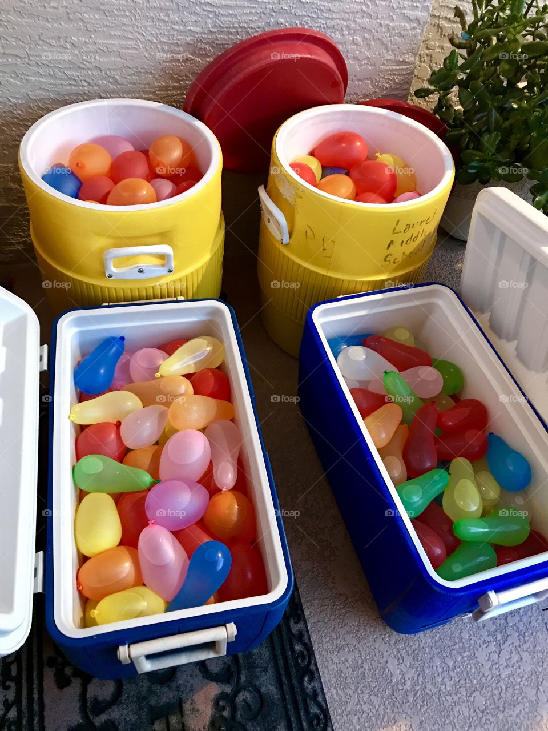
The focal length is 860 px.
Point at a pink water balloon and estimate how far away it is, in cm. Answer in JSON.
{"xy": [161, 561], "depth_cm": 123.8}
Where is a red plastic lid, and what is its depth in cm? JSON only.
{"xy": [265, 91], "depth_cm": 158.9}
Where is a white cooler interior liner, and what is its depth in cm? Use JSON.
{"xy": [65, 432], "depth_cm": 133.0}
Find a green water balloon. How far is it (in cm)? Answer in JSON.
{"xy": [109, 476], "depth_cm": 132.9}
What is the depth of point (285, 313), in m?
1.71
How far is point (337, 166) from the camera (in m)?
1.69
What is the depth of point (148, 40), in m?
1.55
